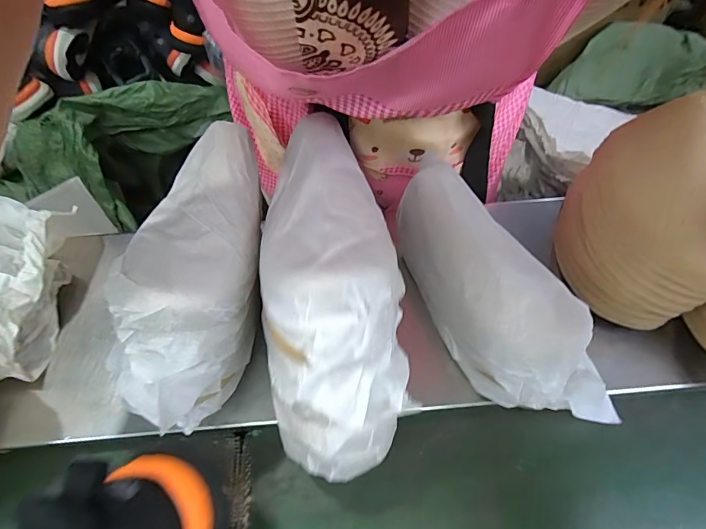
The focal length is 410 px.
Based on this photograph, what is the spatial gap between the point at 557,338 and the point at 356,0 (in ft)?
0.825

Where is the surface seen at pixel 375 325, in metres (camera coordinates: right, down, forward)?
(0.014, 0.038, 0.252)

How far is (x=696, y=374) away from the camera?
37.1 centimetres

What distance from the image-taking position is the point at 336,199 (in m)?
0.305

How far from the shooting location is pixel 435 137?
405 millimetres

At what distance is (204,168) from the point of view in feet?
1.135

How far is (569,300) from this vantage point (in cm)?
32.8

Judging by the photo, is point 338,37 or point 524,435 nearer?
point 338,37

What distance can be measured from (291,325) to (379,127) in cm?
23.0

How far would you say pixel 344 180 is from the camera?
31.8cm

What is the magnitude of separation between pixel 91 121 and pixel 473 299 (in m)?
0.884

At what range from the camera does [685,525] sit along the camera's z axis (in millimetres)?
324

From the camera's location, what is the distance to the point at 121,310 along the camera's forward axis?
26.8 cm

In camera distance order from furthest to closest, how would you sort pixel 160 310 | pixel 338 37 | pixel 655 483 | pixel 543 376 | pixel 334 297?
pixel 655 483
pixel 543 376
pixel 160 310
pixel 334 297
pixel 338 37

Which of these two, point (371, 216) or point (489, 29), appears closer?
point (489, 29)

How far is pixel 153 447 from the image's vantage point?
0.374 meters

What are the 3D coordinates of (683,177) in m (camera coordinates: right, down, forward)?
(0.283, -0.075, 0.349)

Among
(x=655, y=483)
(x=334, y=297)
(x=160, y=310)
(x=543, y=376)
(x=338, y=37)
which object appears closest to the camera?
(x=338, y=37)

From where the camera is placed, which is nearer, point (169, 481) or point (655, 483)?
point (169, 481)

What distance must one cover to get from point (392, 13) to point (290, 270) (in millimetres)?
156

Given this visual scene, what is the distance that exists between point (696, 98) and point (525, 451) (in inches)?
13.81

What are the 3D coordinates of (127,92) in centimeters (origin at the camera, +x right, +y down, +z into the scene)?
(-48.1, -36.7, 86.8)

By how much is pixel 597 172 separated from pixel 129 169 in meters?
0.955
